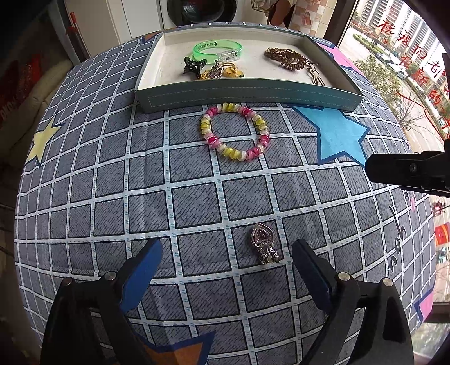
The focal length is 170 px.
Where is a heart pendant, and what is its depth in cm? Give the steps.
Location: (263, 241)
Edges: (253, 247), (274, 241)
Span in the image = √((274 − 253)² + (247 − 241)²) = 22 px
Actual span ≈ 1.6 cm
Distance from the camera = focal length × actual span / span in the image = 170 × 1.6 / 22 = 12.4 cm
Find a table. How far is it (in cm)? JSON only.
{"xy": [84, 174], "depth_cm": 14.4}
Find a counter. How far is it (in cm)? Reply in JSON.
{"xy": [196, 202], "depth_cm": 14.0}
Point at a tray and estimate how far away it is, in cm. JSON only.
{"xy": [247, 97], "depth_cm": 16.9}
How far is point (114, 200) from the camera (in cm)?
13.8
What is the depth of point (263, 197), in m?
0.14
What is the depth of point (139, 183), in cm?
14.4
